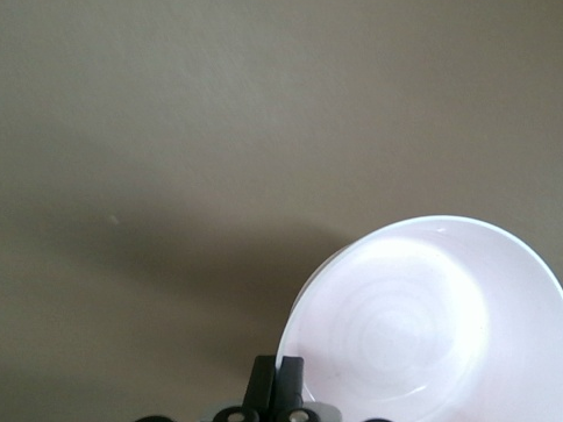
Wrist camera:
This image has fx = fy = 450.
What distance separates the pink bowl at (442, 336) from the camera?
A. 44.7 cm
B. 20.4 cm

B

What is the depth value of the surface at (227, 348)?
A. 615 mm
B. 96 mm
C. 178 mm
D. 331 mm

D

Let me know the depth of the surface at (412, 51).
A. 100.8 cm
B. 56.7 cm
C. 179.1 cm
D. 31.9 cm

D

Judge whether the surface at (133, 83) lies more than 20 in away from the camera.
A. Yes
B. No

B

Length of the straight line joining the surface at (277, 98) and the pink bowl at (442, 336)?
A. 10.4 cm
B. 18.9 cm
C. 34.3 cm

B

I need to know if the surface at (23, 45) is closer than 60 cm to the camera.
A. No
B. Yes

B

